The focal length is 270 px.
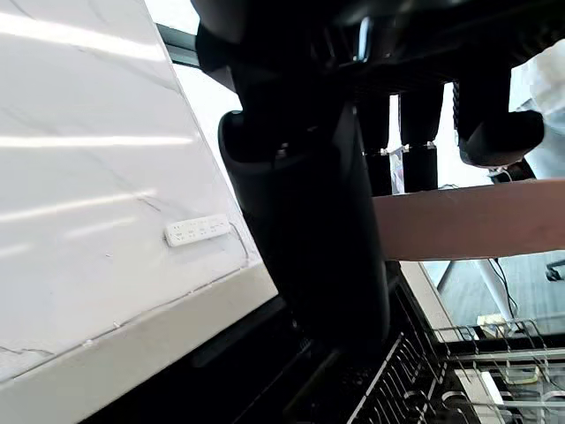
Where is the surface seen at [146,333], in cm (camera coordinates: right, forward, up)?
(-12.3, 23.1, -10.2)

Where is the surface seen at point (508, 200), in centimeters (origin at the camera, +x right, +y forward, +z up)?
(7.4, 8.9, 0.5)

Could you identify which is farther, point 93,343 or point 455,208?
point 93,343

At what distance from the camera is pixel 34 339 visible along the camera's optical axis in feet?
0.594

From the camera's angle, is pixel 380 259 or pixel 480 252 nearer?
pixel 380 259

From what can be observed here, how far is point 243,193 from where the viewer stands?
58 mm

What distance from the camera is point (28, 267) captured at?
19.5cm

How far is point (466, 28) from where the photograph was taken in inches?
1.73

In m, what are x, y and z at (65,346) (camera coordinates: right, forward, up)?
(-0.161, 0.191, -0.095)

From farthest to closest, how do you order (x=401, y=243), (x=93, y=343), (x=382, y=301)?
(x=93, y=343), (x=401, y=243), (x=382, y=301)

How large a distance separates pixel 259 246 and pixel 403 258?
0.064 metres

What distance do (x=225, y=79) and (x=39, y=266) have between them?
0.238 m

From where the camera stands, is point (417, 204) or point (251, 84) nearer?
point (251, 84)

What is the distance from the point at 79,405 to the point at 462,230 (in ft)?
0.845

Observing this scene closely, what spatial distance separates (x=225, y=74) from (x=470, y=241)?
9.7 cm

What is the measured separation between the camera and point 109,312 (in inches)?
8.62

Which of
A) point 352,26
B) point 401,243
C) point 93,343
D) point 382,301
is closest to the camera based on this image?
point 352,26

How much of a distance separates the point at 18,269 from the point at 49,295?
0.028m

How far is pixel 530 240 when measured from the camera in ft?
0.298

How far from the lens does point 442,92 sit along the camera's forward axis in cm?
10.6

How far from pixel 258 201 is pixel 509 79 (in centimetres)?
7.9

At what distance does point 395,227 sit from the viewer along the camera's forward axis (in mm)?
92

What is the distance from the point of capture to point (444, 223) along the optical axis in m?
0.095
